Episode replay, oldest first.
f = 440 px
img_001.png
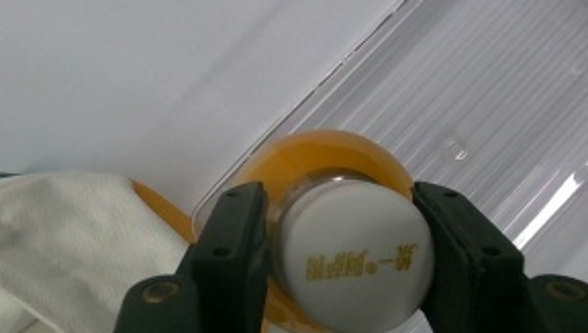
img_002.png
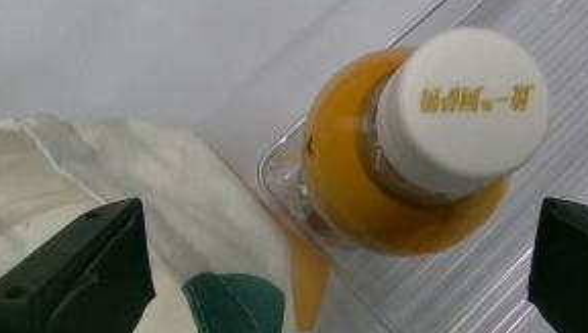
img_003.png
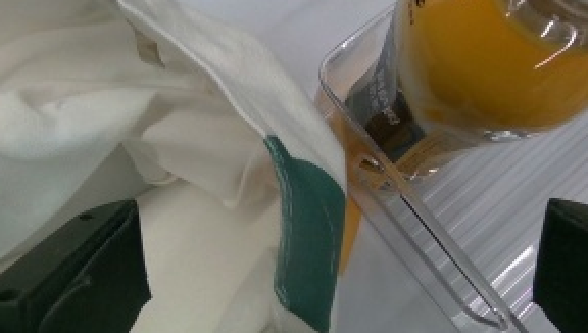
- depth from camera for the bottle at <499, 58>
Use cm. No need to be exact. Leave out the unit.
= 10
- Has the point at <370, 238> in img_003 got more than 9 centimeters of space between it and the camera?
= yes
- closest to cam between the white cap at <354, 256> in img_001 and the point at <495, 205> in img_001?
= white cap at <354, 256> in img_001
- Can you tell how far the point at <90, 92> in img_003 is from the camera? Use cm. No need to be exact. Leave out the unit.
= 15
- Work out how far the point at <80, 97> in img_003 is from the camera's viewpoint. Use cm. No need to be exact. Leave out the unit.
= 15
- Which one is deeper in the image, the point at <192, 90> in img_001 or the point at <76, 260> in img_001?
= point at <192, 90> in img_001
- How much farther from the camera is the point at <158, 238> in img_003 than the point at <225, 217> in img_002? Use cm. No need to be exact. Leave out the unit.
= 5
